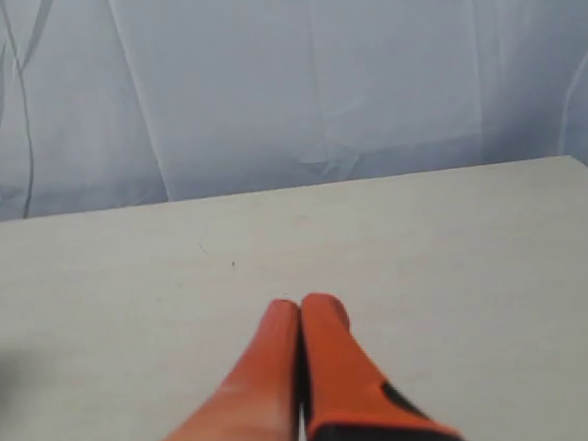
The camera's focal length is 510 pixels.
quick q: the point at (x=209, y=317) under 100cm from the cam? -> Yes
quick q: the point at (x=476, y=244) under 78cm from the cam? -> Yes
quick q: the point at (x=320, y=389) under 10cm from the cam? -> Yes
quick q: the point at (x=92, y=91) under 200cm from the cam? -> Yes
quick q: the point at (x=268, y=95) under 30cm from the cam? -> No
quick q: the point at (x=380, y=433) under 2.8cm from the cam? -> No
